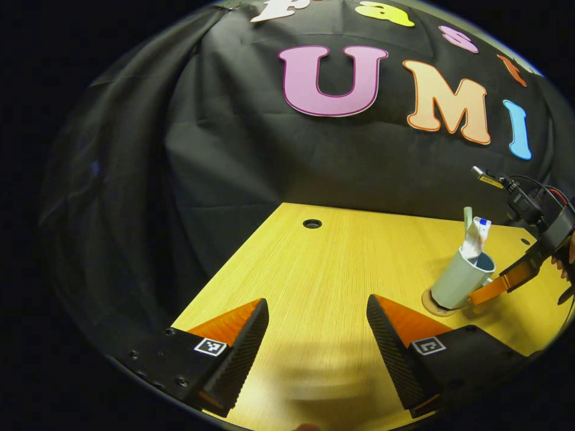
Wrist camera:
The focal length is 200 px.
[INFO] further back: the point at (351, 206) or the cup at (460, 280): point at (351, 206)
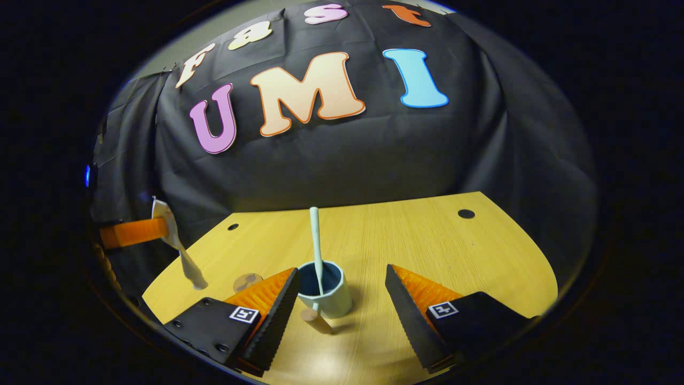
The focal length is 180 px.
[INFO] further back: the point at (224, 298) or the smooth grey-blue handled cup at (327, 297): point at (224, 298)
